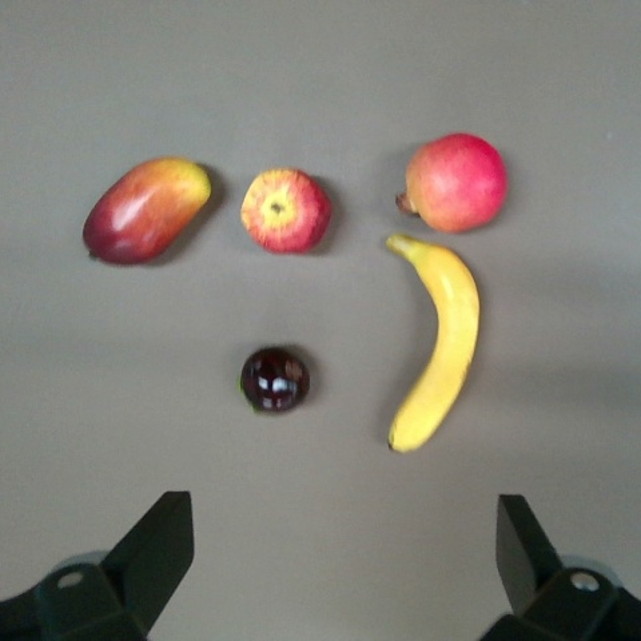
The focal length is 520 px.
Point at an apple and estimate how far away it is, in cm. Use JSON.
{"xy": [285, 206], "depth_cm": 39.9}
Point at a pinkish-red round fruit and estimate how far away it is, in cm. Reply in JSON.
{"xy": [457, 183], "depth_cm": 38.0}
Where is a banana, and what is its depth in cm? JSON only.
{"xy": [448, 279], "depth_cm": 42.7}
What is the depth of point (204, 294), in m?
0.482
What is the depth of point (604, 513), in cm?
48.1
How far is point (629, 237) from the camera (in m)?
0.442
